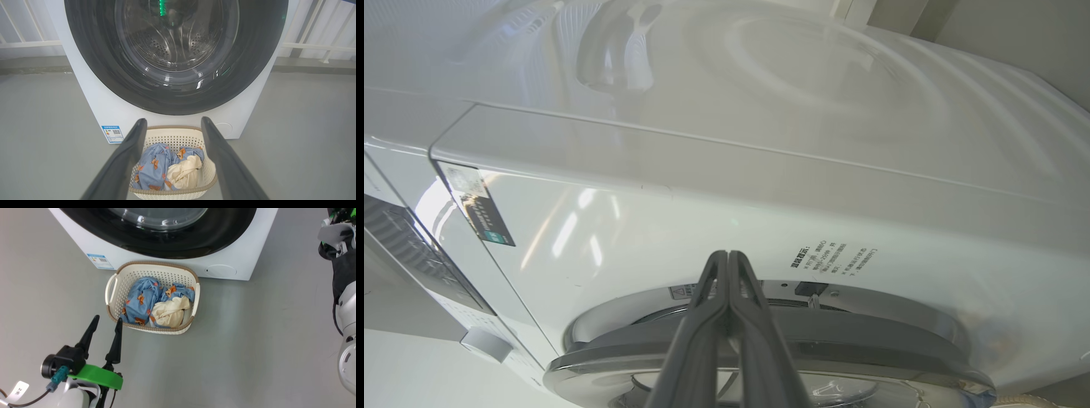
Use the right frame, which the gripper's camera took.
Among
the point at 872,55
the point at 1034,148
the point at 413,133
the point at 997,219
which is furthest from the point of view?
the point at 872,55

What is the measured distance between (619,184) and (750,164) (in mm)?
72

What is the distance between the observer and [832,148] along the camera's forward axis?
0.672 ft

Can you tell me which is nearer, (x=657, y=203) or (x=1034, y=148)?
(x=657, y=203)

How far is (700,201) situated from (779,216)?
4.2cm

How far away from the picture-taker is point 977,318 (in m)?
0.231

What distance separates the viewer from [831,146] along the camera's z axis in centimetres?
20.6

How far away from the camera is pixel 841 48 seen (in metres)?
0.339

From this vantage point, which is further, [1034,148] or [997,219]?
[1034,148]

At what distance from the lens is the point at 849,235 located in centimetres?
16.8

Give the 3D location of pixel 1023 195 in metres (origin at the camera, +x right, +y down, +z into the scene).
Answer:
(0.205, -0.006, 0.212)

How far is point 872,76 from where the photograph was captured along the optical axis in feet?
0.995

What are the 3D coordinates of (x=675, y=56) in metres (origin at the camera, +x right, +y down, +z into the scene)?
(-0.042, -0.119, 0.248)

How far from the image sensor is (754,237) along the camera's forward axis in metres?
0.171

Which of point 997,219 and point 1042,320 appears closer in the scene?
point 997,219

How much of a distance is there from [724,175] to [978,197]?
0.547ft

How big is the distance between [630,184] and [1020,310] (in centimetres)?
28.3

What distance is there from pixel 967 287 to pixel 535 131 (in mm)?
280

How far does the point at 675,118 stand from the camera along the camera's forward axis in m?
0.194

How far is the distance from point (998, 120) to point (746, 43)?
0.814ft

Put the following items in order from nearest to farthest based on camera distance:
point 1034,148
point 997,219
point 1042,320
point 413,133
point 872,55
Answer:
point 413,133, point 997,219, point 1042,320, point 1034,148, point 872,55

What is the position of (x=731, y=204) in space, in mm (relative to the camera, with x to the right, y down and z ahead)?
(2, 0, 159)

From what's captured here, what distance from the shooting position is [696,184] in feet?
0.530
